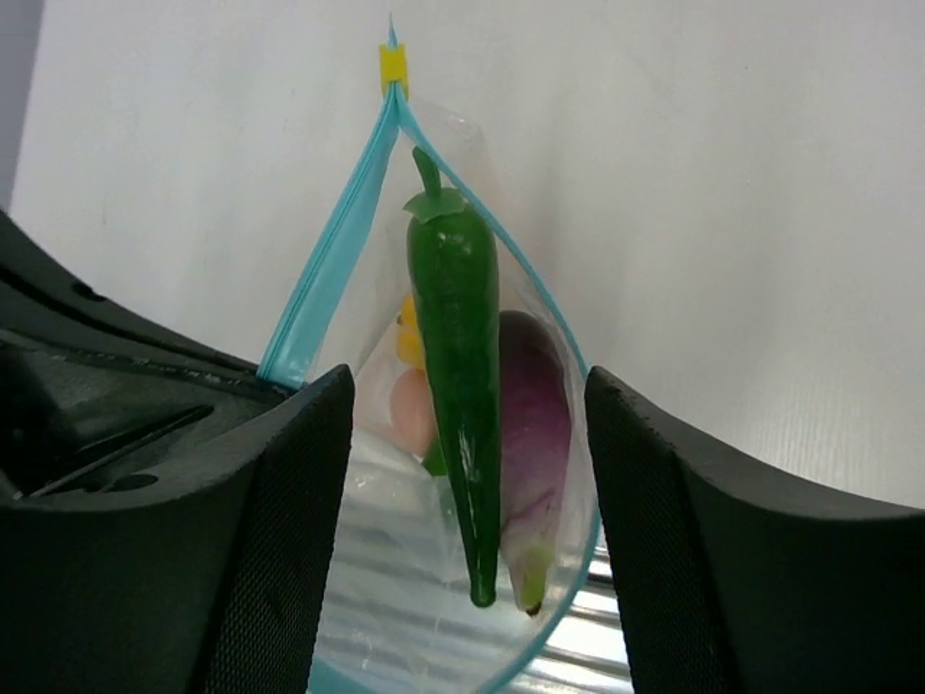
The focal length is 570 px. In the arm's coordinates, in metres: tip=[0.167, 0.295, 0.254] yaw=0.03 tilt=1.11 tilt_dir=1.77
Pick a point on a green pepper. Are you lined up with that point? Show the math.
Green pepper: pixel (467, 408)
Going straight down, the gripper lands at: (586, 443)
Error right in the image ≈ -0.025 m
Error up in the image ≈ 0.010 m
Image right, in the arm's axes = (cos(yaw), sin(yaw)) = (cos(0.03), sin(0.03)) = (1.000, 0.030)
Image up, in the arm's axes = (-sin(yaw), cos(yaw)) = (-0.030, 1.000)
Move = error right * image right + error up * image up = -0.025 * (1.000, 0.030) + 0.010 * (-0.030, 1.000) = (-0.025, 0.009) m
Target = tip + move = (0.167, 0.295) + (-0.025, 0.009) = (0.142, 0.304) m
Length of the move = sqrt((-0.025)^2 + 0.009^2) = 0.027 m
Lined up (within 0.02 m)? 0.027 >= 0.02, so no
